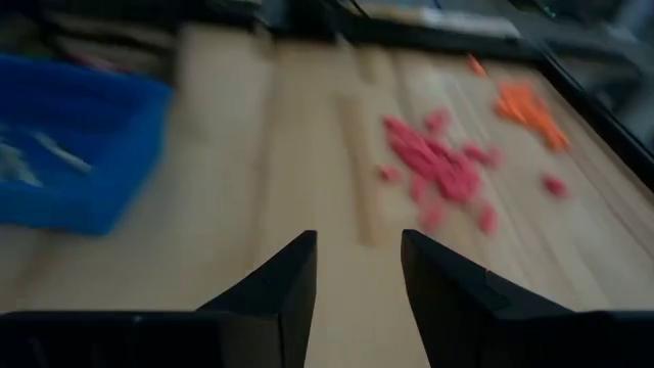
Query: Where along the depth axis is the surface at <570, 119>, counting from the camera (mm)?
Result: 419
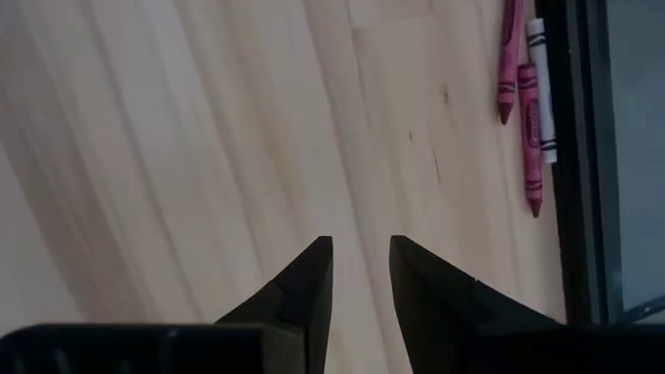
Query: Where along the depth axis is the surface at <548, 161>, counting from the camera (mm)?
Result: 218
